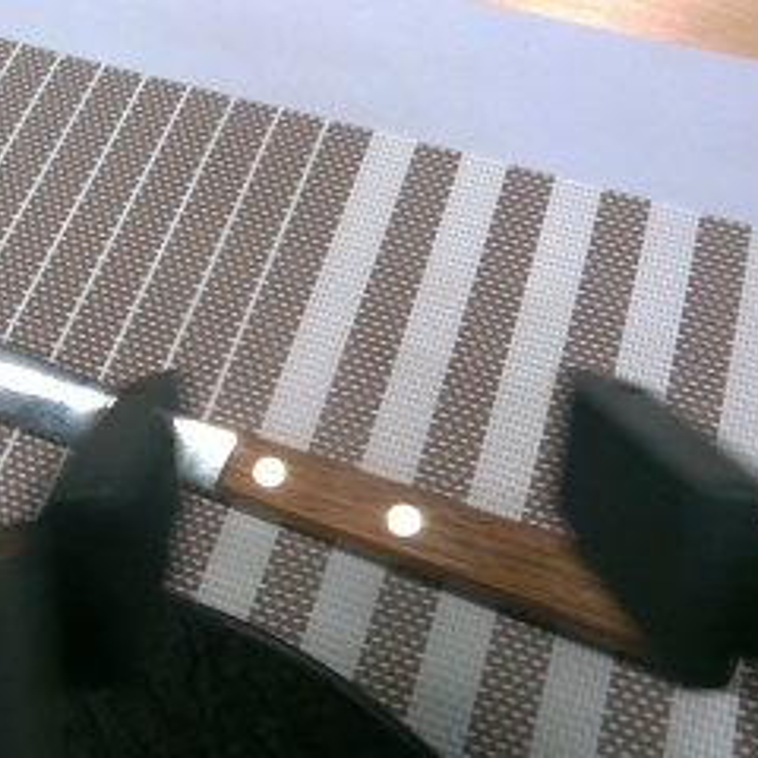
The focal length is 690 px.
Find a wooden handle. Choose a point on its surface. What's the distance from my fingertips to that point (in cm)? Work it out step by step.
Where the fingertips would meet: at (362, 418), depth ≈ 11.2 cm
Wooden handle: at (503, 560), depth ≈ 12.4 cm
Ahead = object depth - fingertip depth = 12.4 - 11.2 = 1.2 cm
Right of the fingertips ≈ 2.6 cm
Down from the fingertips ≈ 2.6 cm
Straight-line distance = sqrt(ahead^2 + right^2 + down^2) = sqrt(1.2^2 + 2.6^2 + 2.6^2) = 3.9 cm
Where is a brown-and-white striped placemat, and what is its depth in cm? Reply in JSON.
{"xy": [1, 187], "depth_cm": 17.0}
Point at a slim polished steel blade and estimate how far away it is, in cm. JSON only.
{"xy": [52, 402], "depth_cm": 14.9}
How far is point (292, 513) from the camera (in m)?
0.130
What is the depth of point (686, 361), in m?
0.145
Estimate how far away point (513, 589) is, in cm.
12.2
